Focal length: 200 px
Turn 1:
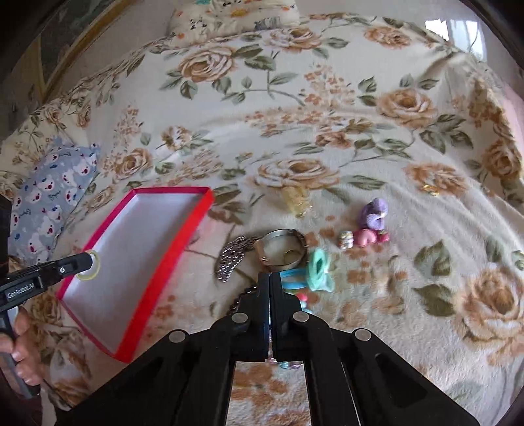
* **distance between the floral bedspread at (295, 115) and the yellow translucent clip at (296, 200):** 34 cm.
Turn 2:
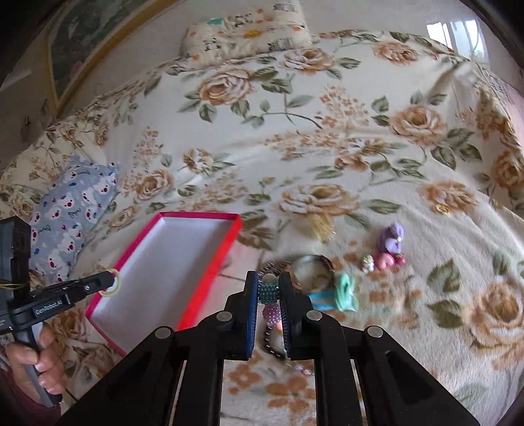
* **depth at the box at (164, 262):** 33 cm.
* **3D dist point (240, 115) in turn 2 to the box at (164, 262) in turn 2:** 44 cm.
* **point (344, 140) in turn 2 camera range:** 49 cm.
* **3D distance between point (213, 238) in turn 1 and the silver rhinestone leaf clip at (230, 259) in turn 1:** 5 cm.
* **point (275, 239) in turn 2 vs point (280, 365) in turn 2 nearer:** Point (280, 365) in turn 2.
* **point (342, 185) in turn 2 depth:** 37 cm.
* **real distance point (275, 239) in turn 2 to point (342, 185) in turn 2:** 18 cm.
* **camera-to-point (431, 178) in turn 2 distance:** 32 cm.
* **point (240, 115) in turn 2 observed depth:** 52 cm.
